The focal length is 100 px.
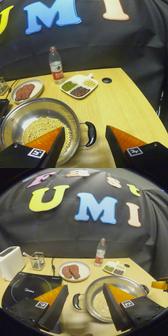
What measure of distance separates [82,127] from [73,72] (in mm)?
431

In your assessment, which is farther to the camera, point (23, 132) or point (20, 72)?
point (20, 72)

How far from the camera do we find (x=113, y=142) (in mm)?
94

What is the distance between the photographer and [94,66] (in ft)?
1.991

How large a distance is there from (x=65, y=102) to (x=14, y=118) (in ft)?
0.745

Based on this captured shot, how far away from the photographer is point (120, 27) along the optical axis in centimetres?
43.8

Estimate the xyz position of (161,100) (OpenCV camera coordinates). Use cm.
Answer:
(67.7, 14.7, 60.4)

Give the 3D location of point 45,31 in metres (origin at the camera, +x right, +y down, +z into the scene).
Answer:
(-0.224, -0.359, 0.438)

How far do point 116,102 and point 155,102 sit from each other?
583mm

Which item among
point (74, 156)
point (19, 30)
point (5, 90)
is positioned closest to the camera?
point (74, 156)

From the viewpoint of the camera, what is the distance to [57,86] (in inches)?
19.36

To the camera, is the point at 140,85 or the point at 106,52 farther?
the point at 140,85

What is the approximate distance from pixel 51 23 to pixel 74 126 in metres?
0.589

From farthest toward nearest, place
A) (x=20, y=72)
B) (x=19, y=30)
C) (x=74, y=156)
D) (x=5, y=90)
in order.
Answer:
(x=20, y=72)
(x=5, y=90)
(x=19, y=30)
(x=74, y=156)

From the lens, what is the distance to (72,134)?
0.761 feet

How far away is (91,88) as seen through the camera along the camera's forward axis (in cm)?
42.2

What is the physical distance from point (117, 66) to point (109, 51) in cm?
13.6

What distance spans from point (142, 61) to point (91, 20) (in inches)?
17.46

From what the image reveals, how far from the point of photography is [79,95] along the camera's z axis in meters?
0.391

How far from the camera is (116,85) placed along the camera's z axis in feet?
1.475

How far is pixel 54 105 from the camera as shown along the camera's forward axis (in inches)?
11.61

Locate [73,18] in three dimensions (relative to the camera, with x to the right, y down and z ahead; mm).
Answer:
(-58, -423, 409)

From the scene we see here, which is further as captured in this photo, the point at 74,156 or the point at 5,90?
the point at 5,90
